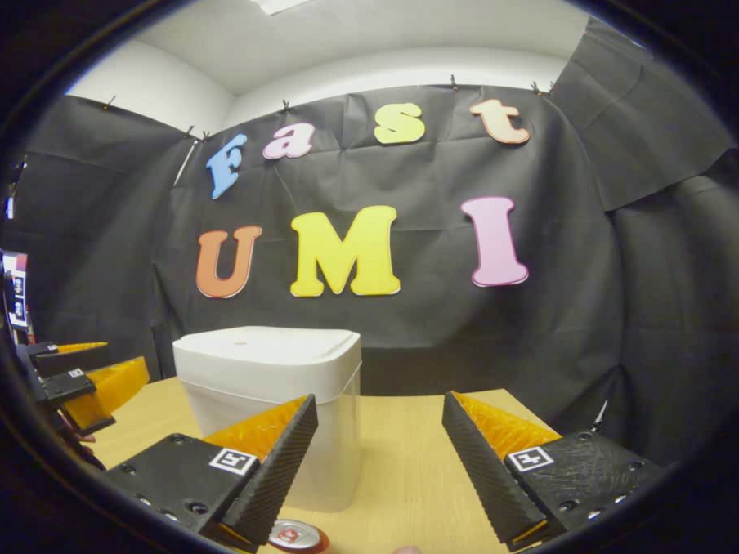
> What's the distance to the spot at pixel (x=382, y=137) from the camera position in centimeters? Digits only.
81.4
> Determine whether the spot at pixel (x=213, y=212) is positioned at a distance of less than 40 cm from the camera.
No
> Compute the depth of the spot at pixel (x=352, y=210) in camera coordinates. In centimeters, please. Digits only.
79.2
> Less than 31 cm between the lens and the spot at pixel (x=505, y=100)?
No
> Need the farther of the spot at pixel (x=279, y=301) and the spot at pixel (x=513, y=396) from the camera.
spot at pixel (x=279, y=301)
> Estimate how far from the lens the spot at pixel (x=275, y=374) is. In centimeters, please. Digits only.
19.3
